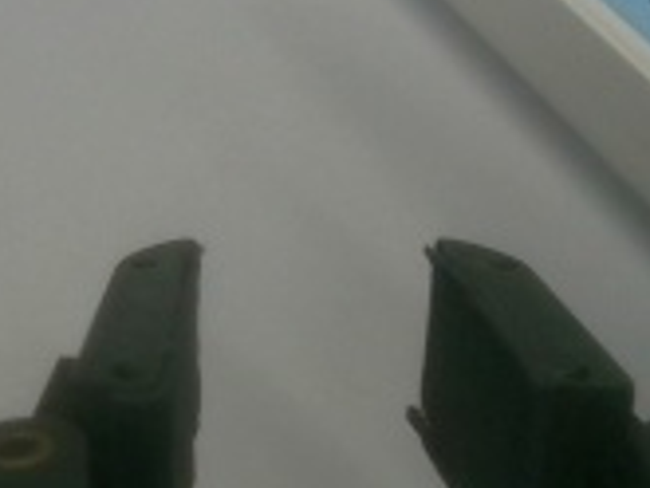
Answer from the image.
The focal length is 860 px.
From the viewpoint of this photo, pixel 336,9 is 20 cm away.
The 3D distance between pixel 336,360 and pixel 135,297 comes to 8 cm.
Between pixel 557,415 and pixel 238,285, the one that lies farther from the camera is pixel 238,285.
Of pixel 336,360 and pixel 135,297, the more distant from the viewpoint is pixel 336,360.
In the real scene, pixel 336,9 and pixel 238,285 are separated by 7 cm, point to point.
